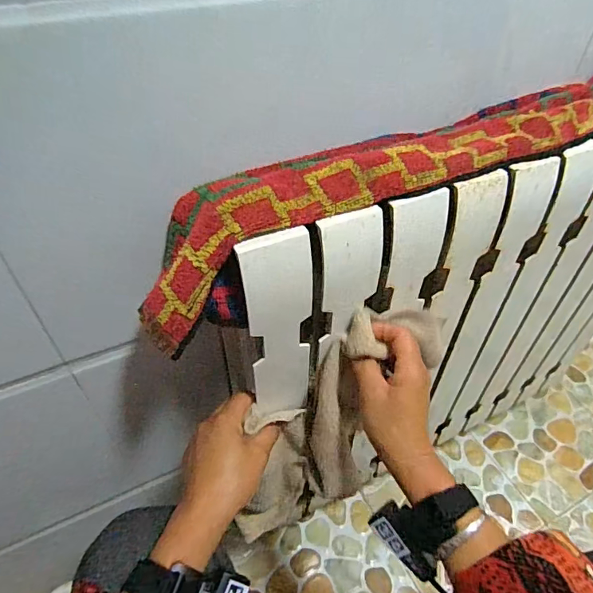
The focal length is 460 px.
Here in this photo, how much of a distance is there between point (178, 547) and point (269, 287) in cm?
22.3

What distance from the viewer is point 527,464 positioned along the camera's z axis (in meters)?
0.952

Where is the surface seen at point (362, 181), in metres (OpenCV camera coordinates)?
(0.053, -0.092, 0.369)

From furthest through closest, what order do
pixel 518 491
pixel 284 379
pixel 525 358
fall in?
1. pixel 518 491
2. pixel 525 358
3. pixel 284 379

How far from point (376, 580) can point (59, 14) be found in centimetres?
89.9

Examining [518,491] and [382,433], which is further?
[518,491]

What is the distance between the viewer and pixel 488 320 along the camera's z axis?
586mm

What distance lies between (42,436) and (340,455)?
27.66 inches

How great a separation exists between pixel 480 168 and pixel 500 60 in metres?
0.129

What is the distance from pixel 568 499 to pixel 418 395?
74.4 cm

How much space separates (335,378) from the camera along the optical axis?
1.484 ft

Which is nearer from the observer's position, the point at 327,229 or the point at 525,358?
the point at 327,229

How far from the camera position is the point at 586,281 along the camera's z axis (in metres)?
0.646

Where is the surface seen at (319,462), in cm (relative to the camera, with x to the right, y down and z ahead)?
(2.5, 18.0, 48.4)

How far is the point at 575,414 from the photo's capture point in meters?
1.037

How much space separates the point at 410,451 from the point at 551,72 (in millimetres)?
424

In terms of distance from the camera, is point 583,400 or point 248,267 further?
point 583,400

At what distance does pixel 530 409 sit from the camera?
103.5 centimetres

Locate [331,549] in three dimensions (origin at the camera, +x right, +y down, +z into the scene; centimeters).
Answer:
(6.7, 47.3, 83.3)

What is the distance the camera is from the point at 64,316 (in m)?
0.420

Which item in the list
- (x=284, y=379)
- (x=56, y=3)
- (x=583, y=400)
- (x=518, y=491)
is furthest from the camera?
(x=583, y=400)

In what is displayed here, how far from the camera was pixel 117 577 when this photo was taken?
0.391 metres

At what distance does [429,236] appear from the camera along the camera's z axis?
1.363 feet
